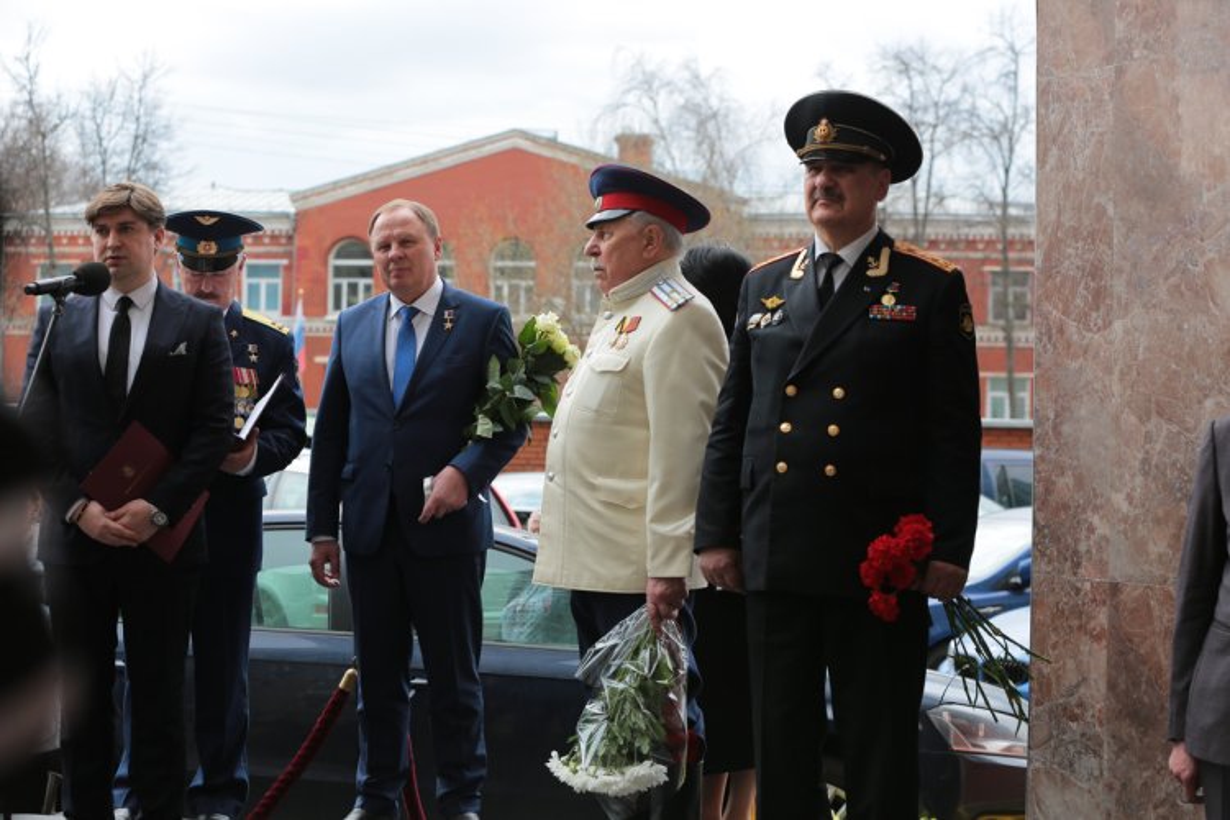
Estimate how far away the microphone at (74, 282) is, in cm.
481.2
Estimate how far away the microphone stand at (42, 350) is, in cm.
500.8
